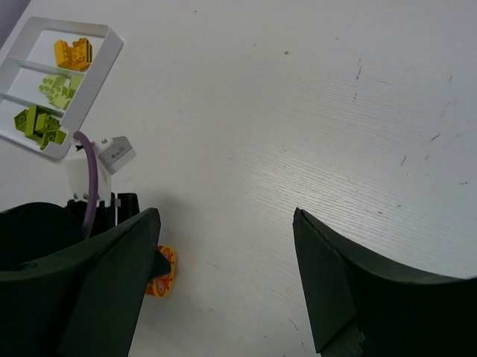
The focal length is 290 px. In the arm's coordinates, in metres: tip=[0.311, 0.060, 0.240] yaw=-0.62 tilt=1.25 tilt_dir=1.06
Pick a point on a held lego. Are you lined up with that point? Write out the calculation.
Held lego: pixel (162, 285)
Where the gripper would land if lowered straight down: (291, 256)
Error right in the picture ≈ -0.158 m
Error up in the picture ≈ -0.033 m
Picture right, in the arm's axes = (cos(yaw), sin(yaw)) = (cos(-0.62), sin(-0.62)) = (0.814, -0.581)
Picture up, in the arm's axes = (-sin(yaw), cos(yaw)) = (0.581, 0.814)
Move = error right × picture right + error up × picture up = -0.158 × (0.814, -0.581) + (-0.033) × (0.581, 0.814) = (-0.148, 0.065) m
Target = tip + move = (0.311, 0.060) + (-0.148, 0.065) = (0.163, 0.125) m
Length of the move = √((-0.148)² + 0.065²) = 0.162 m
Lined up (within 0.02 m)? 0.162 ≥ 0.02, so no
